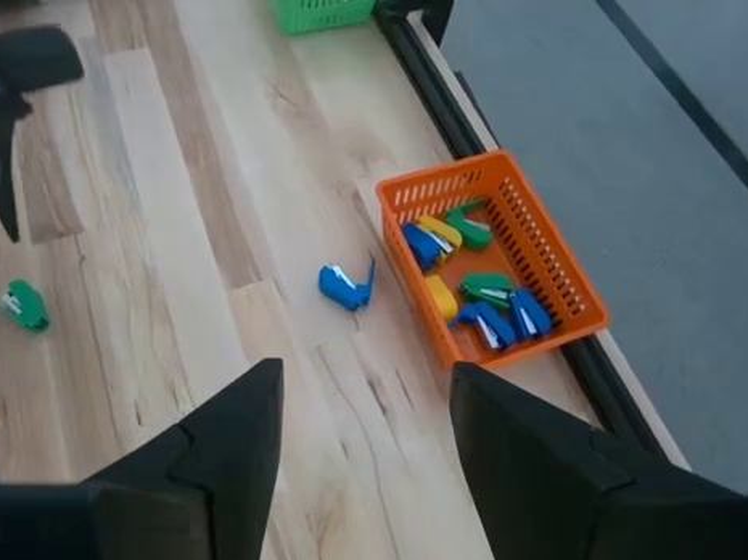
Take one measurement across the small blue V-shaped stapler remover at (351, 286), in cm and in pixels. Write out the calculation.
Actual size ≈ 3.7 cm
Opposite edges: (323, 291), (372, 284)
Apparent size = √((372 − 323)² + (291 − 284)²) = 49 px
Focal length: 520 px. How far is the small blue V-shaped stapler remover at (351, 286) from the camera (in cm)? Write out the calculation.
Distance from the camera = focal length × actual size ÷ apparent size = 520 × 3.7 ÷ 49 = 39.3 cm
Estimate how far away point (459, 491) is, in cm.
35.1
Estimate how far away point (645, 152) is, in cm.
161.1
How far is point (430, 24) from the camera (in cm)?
52.9
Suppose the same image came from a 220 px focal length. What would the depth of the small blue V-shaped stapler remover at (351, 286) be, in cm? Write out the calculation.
Distance from the camera = focal length × actual size ÷ apparent size = 220 × 3.7 ÷ 49 = 16.6 cm
